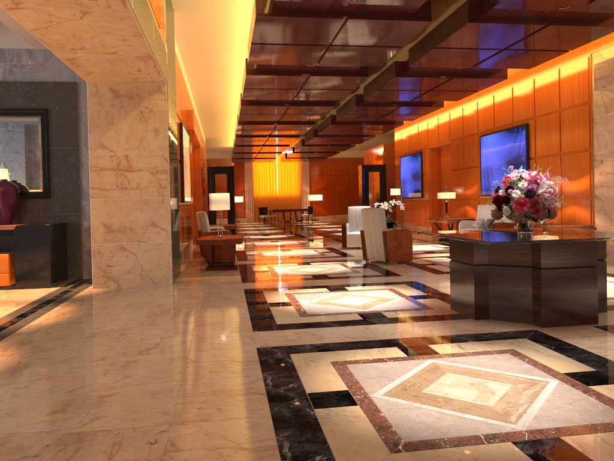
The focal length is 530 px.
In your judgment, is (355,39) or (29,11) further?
(355,39)

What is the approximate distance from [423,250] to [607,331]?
7078mm

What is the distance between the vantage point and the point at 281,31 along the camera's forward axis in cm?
681

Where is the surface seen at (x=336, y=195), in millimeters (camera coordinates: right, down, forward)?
(1809, -842, 32377)

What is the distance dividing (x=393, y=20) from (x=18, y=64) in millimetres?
5540

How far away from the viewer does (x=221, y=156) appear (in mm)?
31336

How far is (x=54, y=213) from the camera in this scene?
798 centimetres

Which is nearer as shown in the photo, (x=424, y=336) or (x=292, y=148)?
(x=424, y=336)

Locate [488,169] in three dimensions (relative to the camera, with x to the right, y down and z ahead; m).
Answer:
(4.22, -0.92, 12.33)

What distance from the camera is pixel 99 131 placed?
7.06m

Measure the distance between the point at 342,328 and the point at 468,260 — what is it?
1.33 m

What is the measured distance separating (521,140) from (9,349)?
989cm

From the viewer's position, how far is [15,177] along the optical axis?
25.8 ft

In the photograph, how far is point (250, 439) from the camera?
2.46 m

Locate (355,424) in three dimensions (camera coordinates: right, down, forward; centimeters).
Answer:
(24, 105, 260)

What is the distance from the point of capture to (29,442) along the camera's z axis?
8.12 ft

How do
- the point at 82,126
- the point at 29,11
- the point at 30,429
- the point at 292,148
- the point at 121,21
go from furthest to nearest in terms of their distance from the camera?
the point at 292,148 > the point at 82,126 > the point at 121,21 > the point at 29,11 > the point at 30,429

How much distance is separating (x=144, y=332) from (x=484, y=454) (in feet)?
10.3

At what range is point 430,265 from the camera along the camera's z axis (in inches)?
348

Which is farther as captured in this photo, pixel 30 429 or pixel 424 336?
pixel 424 336

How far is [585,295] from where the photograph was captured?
4482 millimetres

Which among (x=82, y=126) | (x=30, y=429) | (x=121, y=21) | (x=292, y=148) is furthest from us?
(x=292, y=148)

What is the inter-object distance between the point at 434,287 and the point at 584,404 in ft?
12.4
